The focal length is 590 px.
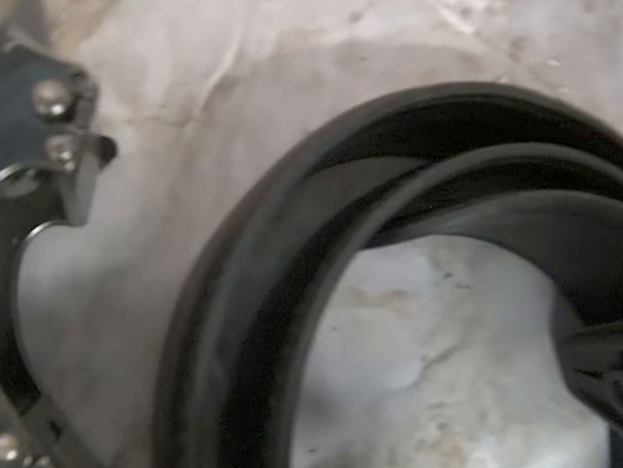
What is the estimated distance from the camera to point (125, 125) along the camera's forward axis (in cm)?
11.8

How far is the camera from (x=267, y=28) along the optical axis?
0.136 metres

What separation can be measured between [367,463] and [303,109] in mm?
73

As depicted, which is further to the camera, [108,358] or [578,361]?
[578,361]

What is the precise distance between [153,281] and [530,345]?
3.59 inches

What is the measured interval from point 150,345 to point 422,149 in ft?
0.216

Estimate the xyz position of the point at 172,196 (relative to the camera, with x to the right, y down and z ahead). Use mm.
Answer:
(-29, -7, 119)

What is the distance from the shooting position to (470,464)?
0.134 meters

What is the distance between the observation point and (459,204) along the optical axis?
0.389 feet

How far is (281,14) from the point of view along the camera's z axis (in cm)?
13.8

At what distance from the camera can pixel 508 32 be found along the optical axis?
16.3cm

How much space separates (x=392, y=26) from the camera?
0.149 meters

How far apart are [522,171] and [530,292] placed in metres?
0.039

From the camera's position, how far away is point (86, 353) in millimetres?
107

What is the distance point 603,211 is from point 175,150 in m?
0.086

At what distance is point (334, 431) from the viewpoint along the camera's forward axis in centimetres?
12.3

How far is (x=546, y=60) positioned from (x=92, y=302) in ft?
0.427

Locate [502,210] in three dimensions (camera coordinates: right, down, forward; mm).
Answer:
(37, -4, 122)

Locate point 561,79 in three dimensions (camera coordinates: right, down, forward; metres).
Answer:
(0.066, -0.037, 0.167)

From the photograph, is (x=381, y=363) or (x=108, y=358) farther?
(x=381, y=363)
